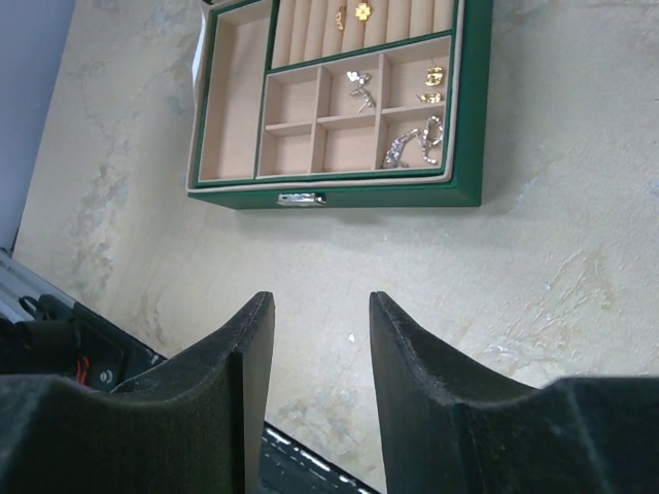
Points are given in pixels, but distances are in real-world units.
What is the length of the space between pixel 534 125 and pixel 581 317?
126mm

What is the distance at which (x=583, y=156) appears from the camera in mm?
277

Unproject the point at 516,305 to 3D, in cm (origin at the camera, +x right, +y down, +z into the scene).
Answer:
(12.0, 3.7, 28.7)

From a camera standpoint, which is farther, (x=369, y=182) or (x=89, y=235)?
(x=89, y=235)

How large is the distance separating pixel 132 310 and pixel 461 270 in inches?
14.32

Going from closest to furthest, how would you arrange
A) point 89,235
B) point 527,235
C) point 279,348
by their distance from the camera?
point 527,235 < point 279,348 < point 89,235

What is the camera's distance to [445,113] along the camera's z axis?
0.873 feet

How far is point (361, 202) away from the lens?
32.9cm

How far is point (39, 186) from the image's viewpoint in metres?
0.636

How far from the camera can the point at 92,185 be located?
1.848ft

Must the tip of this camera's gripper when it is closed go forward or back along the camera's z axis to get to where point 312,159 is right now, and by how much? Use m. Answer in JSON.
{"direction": "forward", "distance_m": 0.166}

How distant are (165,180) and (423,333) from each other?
44.3 cm

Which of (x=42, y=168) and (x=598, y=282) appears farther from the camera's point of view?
(x=42, y=168)

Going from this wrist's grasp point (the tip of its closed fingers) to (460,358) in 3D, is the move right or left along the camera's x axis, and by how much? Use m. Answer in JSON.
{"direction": "right", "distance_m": 0.030}

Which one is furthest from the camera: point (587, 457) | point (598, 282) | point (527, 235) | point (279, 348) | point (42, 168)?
point (42, 168)

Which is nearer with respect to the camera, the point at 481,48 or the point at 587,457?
the point at 587,457

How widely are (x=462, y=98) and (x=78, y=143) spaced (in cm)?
53.0

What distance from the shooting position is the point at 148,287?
1.578ft

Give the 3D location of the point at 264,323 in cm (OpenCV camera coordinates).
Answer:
(-1.7, 2.0, 11.8)

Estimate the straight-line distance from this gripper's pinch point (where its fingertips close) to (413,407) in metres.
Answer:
0.076

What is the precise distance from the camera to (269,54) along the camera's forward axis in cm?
34.5

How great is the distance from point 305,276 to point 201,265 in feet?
0.414

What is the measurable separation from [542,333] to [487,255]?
6.0cm

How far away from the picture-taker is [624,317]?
256 mm

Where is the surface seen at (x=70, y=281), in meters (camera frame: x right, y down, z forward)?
(-0.331, 0.044, 0.564)

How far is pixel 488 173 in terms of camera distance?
0.306 m

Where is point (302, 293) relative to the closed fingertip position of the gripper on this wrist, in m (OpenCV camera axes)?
(-0.020, 0.022, 0.225)
